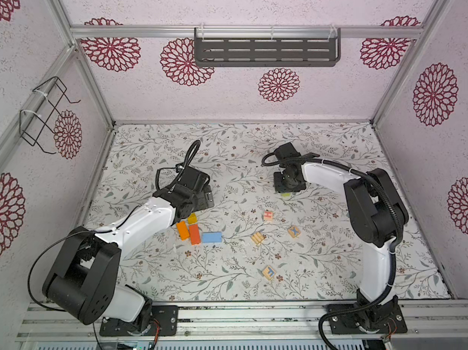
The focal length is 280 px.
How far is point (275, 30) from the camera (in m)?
0.931
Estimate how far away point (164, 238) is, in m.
0.908
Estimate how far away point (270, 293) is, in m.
0.802
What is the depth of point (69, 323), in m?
0.769
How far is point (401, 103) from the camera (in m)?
1.120
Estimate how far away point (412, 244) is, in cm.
89.4
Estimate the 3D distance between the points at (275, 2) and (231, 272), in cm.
85.2
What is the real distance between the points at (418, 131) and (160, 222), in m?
0.954
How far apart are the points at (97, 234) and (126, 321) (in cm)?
28.2
